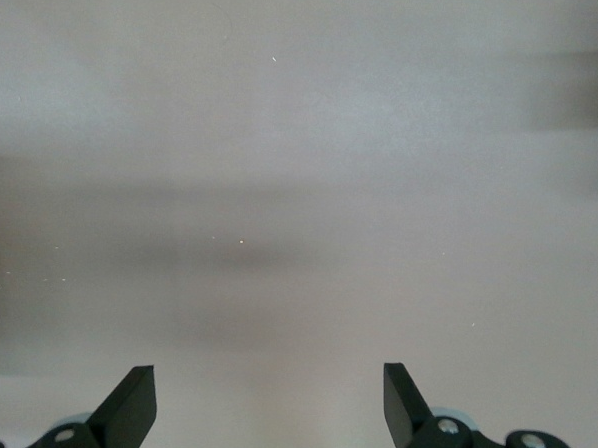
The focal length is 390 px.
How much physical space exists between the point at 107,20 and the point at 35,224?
0.341 meters

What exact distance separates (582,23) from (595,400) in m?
0.577

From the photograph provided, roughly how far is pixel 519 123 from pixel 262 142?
1.216ft

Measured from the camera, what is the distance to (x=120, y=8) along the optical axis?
0.554 m

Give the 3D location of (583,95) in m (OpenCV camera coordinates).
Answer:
(0.396, -0.179, 0.540)

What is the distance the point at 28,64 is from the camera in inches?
22.72

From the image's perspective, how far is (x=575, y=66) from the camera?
534mm

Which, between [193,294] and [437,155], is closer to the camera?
[437,155]

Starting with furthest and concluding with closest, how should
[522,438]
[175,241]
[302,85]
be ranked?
1. [175,241]
2. [302,85]
3. [522,438]

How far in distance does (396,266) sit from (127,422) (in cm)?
52.3

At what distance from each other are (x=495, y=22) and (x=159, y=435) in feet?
2.814

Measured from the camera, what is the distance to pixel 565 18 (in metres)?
0.523

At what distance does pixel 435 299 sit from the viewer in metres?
0.611

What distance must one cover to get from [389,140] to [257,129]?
0.640 feet

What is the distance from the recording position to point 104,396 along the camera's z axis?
0.683 m

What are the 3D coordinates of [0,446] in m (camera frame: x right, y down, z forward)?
(-0.078, 0.058, 0.099)

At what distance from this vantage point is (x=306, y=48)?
55.0cm

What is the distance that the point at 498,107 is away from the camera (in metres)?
0.550

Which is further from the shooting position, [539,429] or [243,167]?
[539,429]

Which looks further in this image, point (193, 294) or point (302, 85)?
point (193, 294)

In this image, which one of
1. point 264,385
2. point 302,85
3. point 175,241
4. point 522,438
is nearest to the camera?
point 522,438

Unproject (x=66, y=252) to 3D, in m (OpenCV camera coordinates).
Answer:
(-0.385, 0.047, 0.633)

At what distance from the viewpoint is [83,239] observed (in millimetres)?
627
